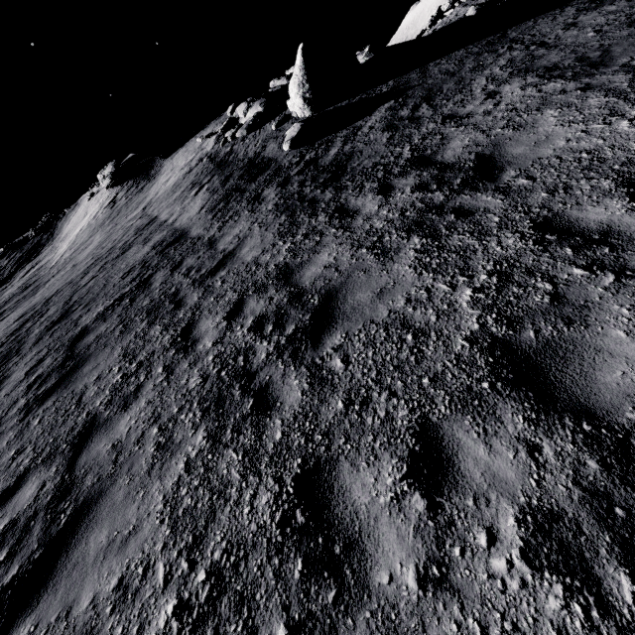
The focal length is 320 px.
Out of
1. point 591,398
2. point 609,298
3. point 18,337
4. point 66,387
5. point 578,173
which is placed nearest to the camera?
point 591,398

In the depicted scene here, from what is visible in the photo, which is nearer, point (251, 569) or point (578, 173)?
point (251, 569)

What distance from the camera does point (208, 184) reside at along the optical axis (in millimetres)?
13477

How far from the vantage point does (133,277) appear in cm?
966

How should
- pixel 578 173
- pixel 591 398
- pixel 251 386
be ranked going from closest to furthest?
pixel 591 398 → pixel 251 386 → pixel 578 173

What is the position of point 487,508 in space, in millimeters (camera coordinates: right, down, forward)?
(1176, 1319, 2193)

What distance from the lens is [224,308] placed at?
5.96 metres

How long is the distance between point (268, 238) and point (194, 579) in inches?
251

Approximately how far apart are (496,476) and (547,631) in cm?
80

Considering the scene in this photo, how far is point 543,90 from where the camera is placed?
6.80 metres

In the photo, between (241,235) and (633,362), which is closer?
(633,362)

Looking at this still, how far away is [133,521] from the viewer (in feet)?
10.9

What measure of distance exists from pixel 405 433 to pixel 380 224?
4.05m

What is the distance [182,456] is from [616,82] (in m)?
9.39

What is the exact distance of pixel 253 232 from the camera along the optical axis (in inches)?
321

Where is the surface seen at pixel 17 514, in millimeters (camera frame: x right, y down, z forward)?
(-3914, 2568, 4141)

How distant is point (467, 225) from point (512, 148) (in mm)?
2447

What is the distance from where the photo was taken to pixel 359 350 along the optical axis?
3762 mm

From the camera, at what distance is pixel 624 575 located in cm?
172

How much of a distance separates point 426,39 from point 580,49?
28.1 ft

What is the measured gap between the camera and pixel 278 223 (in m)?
7.93

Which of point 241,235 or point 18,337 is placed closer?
point 241,235

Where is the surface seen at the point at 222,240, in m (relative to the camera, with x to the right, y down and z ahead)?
(-2.62, -2.13, 8.79)
